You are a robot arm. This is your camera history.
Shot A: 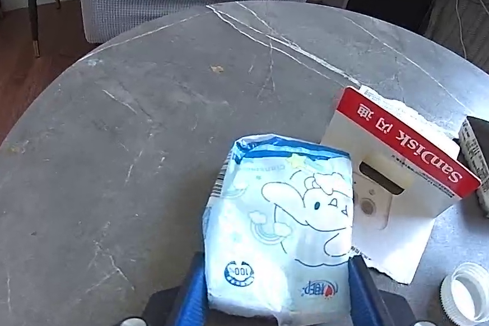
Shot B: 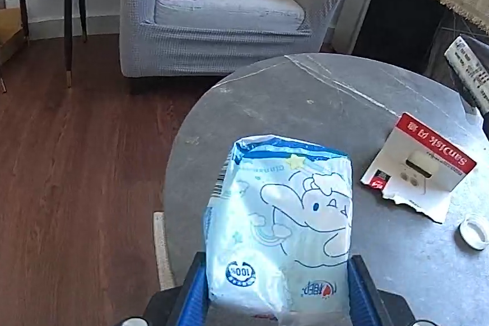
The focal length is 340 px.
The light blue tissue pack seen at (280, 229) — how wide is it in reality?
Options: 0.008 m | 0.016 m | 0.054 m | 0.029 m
0.054 m
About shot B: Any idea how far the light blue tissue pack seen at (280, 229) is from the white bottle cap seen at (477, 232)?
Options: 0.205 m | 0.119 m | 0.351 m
0.205 m
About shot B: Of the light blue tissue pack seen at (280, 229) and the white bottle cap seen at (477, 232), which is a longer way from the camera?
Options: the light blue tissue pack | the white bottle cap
the white bottle cap
